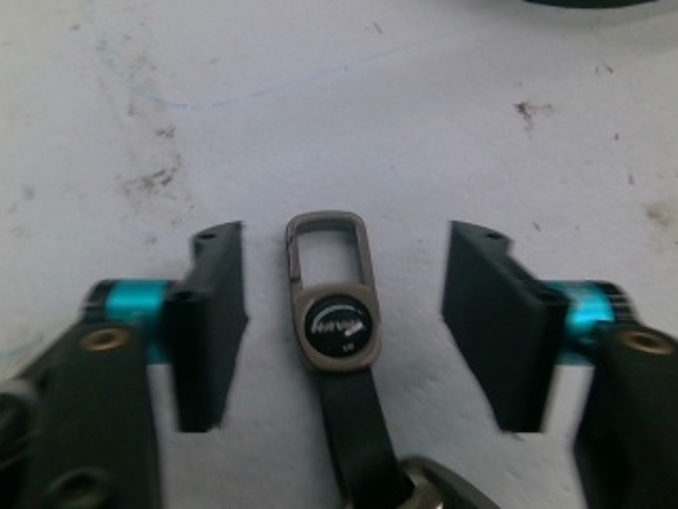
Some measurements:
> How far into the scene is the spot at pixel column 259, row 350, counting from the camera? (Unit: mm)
110 mm
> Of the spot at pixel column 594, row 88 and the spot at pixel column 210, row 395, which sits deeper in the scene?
the spot at pixel column 594, row 88
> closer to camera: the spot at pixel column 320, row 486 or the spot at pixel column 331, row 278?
the spot at pixel column 320, row 486
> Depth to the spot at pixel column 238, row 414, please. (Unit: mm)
103 mm
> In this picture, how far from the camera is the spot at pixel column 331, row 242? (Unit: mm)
126 mm
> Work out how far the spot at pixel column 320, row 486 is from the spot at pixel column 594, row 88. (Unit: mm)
157 mm
